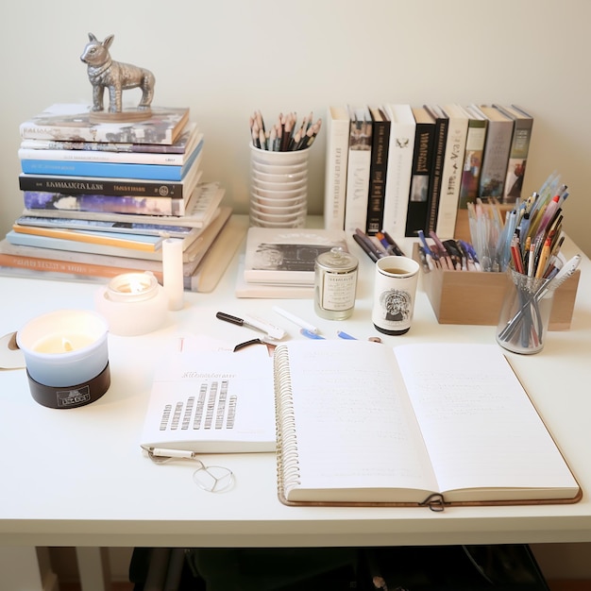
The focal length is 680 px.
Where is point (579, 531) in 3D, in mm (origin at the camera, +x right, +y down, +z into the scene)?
(300, 250, 717)

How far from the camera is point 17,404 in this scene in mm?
814

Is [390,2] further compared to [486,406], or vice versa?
[390,2]

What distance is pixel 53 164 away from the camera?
1090 millimetres

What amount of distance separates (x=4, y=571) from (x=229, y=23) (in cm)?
100

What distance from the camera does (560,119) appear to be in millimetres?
1330

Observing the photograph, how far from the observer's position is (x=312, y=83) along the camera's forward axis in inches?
50.8

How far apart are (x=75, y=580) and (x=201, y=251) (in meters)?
0.82

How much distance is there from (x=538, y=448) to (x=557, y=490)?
64 mm

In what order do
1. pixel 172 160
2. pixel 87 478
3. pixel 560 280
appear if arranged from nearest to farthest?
pixel 87 478, pixel 560 280, pixel 172 160

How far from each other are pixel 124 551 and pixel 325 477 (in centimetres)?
92

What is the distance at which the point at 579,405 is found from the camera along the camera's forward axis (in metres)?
0.84

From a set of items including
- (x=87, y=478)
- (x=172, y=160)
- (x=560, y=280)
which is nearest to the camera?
(x=87, y=478)

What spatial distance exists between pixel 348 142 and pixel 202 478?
0.70 metres

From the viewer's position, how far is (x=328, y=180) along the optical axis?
127cm

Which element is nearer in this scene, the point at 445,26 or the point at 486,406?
the point at 486,406

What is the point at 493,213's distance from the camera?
1038 mm

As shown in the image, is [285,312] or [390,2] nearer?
[285,312]

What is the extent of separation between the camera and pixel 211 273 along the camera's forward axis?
1.15 m

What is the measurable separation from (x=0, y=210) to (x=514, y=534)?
116cm

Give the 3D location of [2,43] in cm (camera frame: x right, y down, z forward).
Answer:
(-55, -47, 126)

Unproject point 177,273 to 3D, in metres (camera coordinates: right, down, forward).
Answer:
(-0.18, -0.03, 1.03)

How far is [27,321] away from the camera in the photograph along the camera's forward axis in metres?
0.93
